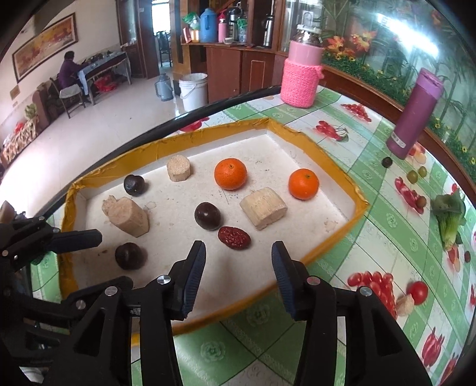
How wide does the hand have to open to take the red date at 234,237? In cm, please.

2.0 centimeters

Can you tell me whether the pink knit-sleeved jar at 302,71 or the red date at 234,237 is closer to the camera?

the red date

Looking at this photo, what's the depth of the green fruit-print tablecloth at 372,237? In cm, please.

17.3 centimeters

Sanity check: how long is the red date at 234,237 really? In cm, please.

3.2 centimeters

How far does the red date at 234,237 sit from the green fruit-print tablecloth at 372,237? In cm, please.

16.7 centimeters

